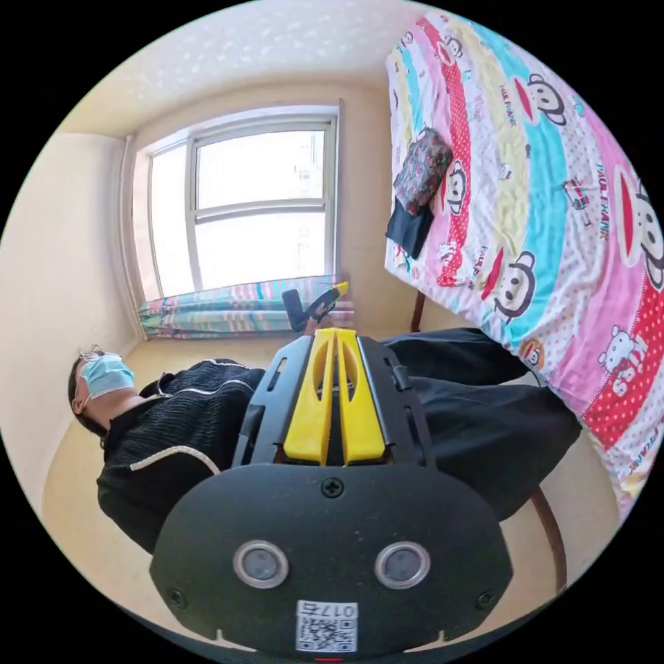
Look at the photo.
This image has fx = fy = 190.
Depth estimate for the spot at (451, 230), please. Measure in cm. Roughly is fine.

around 53cm

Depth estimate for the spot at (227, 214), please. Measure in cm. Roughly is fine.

around 139cm

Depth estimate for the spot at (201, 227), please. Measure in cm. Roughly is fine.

around 141cm

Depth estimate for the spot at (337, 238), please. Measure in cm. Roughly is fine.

around 142cm

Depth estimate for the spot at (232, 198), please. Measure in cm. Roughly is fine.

around 133cm

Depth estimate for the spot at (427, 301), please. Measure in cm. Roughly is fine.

around 170cm

